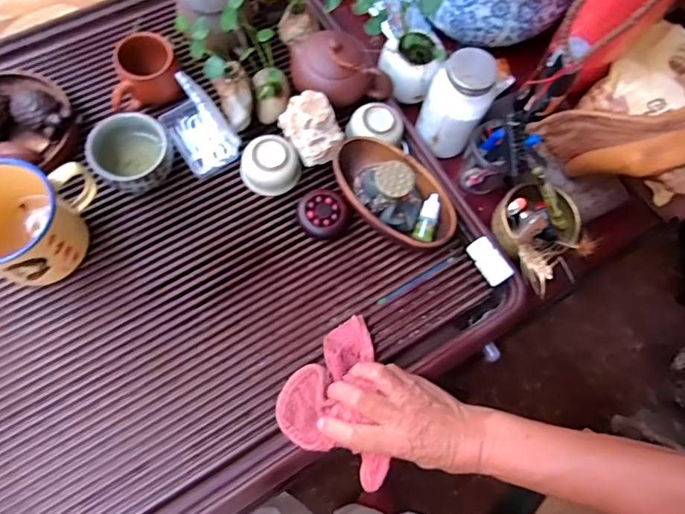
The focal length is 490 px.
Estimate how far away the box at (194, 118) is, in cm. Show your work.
Edge pixels: (174, 74), (232, 162)
Physical size ≈ 11.2 cm
Size in pixels = √((232 - 174)² + (162 - 74)²) = 105 px
Depth = focal length × physical size / size in pixels = 490 × 11.2 / 105 = 52.3 cm
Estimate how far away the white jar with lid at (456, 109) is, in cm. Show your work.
Edge pixels: (489, 52), (429, 148)
Physical size ≈ 12.9 cm
Size in pixels = √((489 - 429)² + (148 - 52)²) = 113 px
Depth = focal length × physical size / size in pixels = 490 × 12.9 / 113 = 55.9 cm
